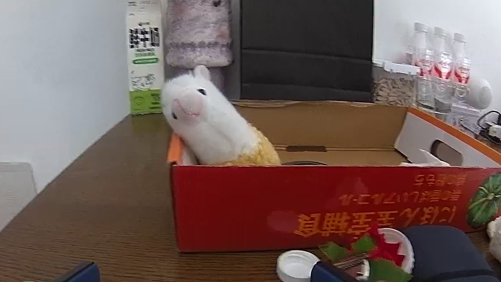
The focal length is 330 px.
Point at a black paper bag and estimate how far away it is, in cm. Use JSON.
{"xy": [306, 7], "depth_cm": 53.3}
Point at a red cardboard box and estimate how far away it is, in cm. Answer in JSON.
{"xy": [234, 208], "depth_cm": 22.6}
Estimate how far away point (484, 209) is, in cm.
23.1
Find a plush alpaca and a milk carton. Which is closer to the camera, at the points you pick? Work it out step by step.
Plush alpaca: at (197, 110), depth: about 23.8 cm
Milk carton: at (145, 47), depth: about 60.5 cm
Compare the depths: 23.8 < 60.5
Closer: plush alpaca
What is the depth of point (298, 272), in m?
0.21
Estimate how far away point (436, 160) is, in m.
0.30
